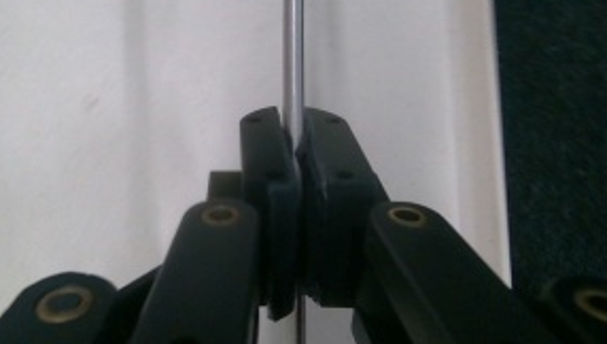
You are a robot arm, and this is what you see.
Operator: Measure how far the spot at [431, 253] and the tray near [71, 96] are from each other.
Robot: 5 in
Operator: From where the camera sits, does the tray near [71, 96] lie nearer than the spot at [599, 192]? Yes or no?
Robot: yes
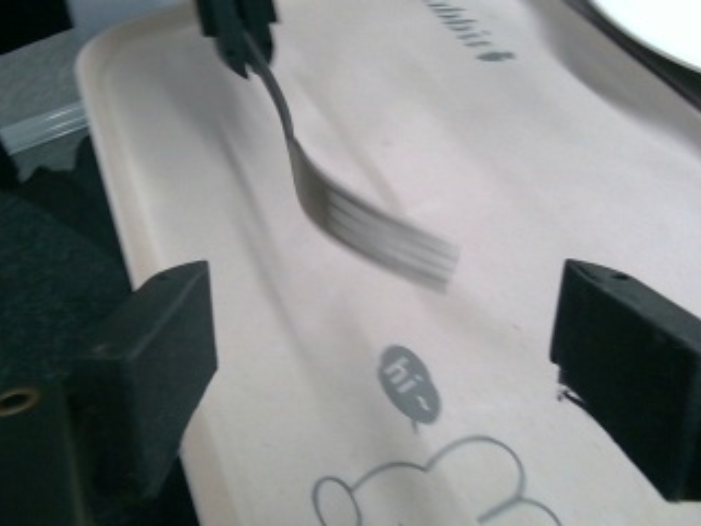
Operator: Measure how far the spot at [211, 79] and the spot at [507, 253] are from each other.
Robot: 7 in
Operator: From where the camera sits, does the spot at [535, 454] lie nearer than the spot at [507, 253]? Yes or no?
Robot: yes
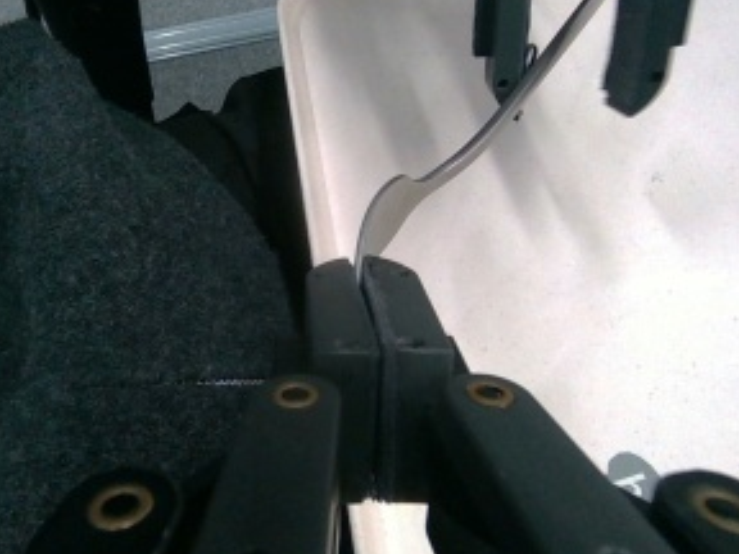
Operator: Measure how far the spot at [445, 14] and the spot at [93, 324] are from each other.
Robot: 8 in
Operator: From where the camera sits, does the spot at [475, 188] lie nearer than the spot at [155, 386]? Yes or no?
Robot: no
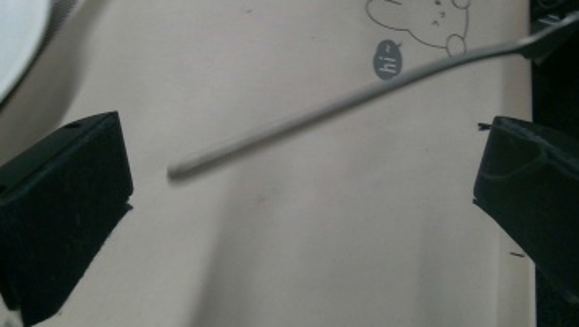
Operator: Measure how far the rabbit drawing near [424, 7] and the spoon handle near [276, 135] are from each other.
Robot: 6 in
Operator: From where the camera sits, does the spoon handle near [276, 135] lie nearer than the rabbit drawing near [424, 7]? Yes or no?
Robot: yes
